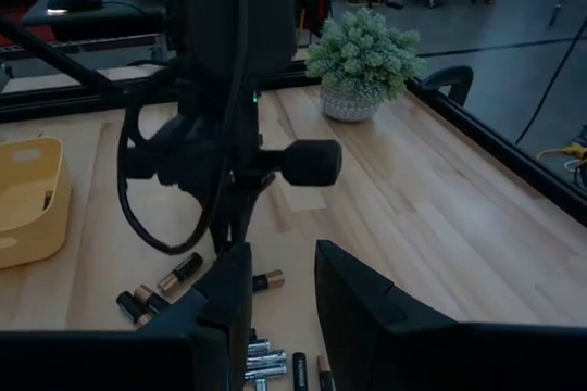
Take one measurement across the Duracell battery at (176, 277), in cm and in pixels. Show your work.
Real size: about 4.8 cm
Endpoints: (161, 291), (200, 257)
Apparent size = sqrt((200 - 161)^2 + (291 - 257)^2) = 52 px
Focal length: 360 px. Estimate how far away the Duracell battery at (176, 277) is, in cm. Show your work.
Depth = focal length * real size / apparent size = 360 * 4.8 / 52 = 33.2 cm
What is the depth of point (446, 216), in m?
0.39
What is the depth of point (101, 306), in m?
0.31
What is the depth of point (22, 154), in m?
0.42
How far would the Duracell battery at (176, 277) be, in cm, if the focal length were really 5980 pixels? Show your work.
Depth = focal length * real size / apparent size = 5980 * 4.8 / 52 = 552.0 cm
